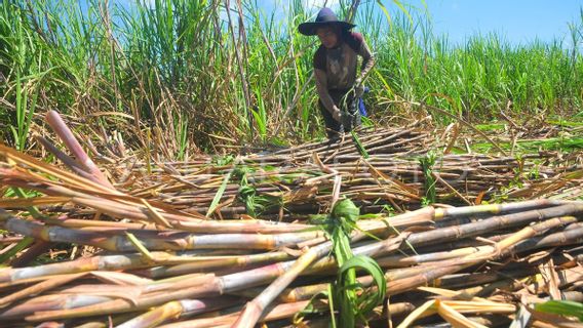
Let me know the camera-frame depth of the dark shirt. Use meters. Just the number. 4.6
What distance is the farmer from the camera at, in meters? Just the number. 4.6
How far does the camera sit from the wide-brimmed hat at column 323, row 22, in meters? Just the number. 4.3
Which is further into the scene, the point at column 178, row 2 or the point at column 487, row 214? point at column 178, row 2
